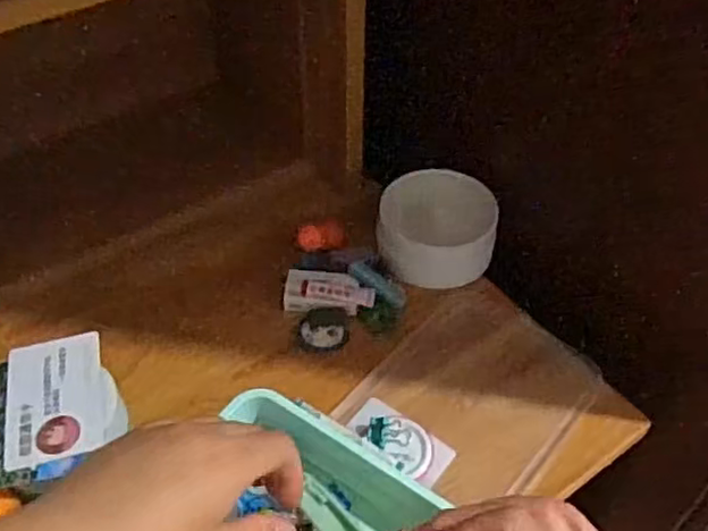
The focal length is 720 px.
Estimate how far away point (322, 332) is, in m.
0.538
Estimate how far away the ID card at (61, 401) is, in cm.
42.9
